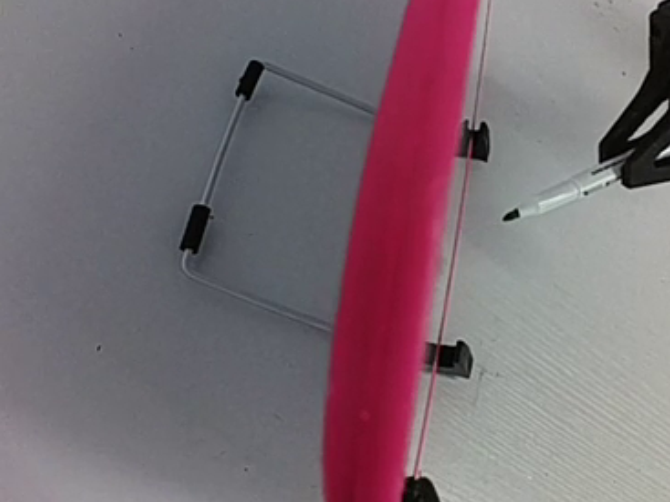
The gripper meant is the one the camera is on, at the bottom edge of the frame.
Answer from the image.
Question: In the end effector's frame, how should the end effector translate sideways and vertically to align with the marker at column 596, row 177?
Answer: Right: 8.9 cm, down: 2.1 cm

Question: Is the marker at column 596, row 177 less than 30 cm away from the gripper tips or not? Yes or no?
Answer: Yes

